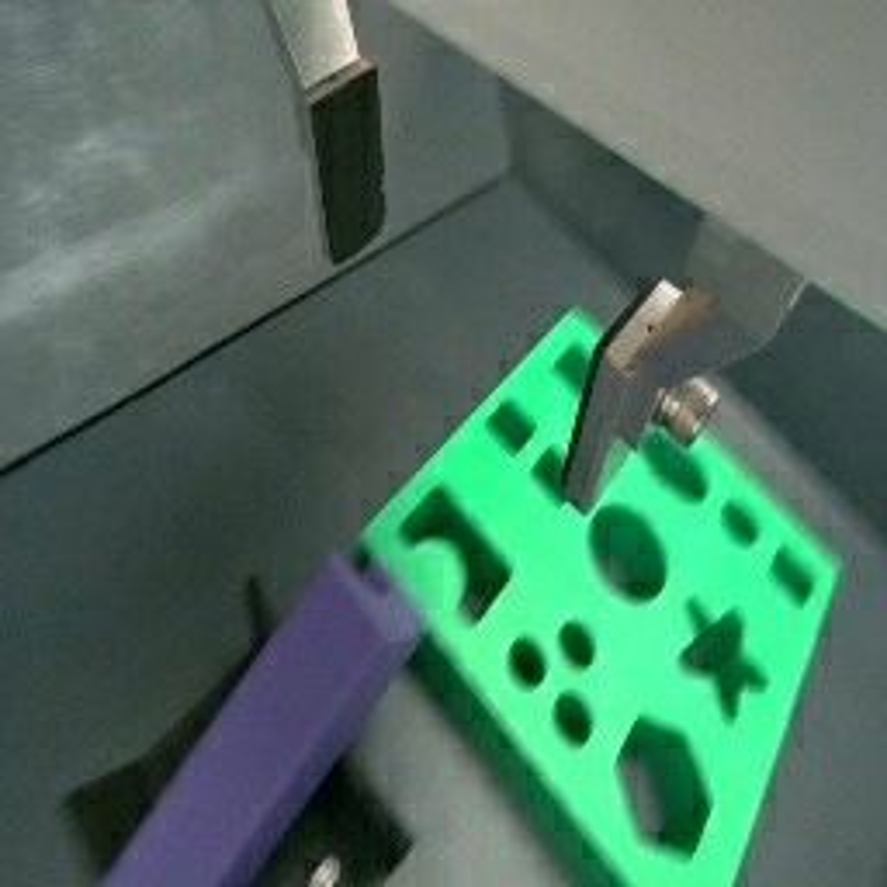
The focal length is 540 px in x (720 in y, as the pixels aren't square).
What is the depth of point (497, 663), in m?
0.291
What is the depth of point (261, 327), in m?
0.429
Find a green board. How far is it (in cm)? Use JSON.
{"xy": [632, 666], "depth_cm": 30.4}
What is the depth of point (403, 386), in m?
0.428
